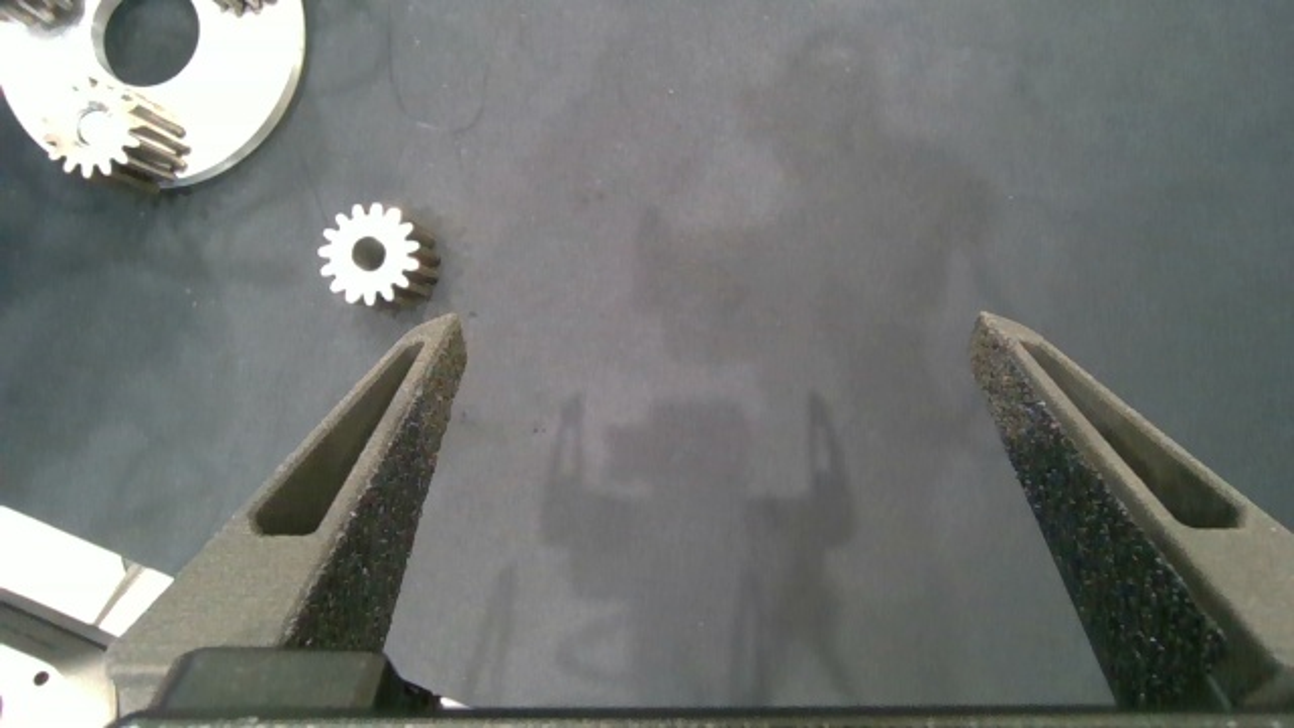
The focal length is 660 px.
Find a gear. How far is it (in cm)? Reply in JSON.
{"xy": [385, 263], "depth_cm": 26.8}
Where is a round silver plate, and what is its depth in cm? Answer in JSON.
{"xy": [227, 98], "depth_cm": 29.4}
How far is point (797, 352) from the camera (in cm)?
28.5
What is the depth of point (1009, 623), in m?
0.277
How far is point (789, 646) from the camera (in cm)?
28.0
